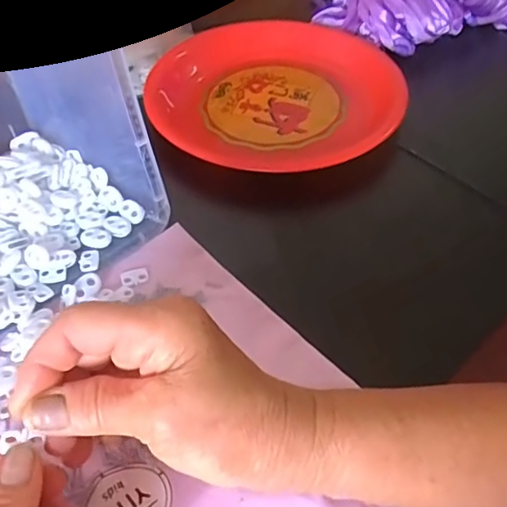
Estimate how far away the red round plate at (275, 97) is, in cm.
50.0
